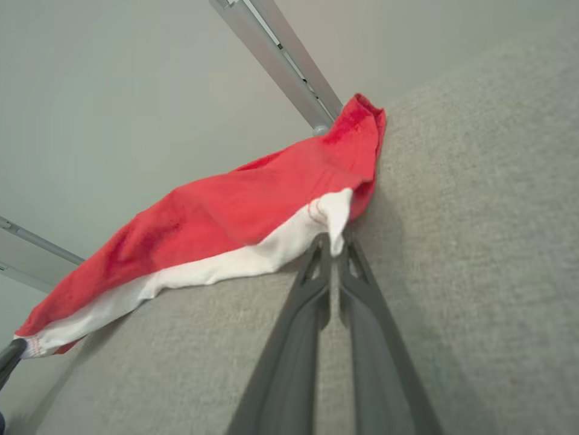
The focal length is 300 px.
The camera depth at the spot at 47,333 is 9 inches.
The z-distance from the camera to the spot at 412,144 is 6 inches.
Subtracting the depth of the spot at 535,233 from that of the spot at 107,117 gives 20 inches.
The Euclidean distance from the spot at 412,144 to the spot at 47,333 measures 11 inches.
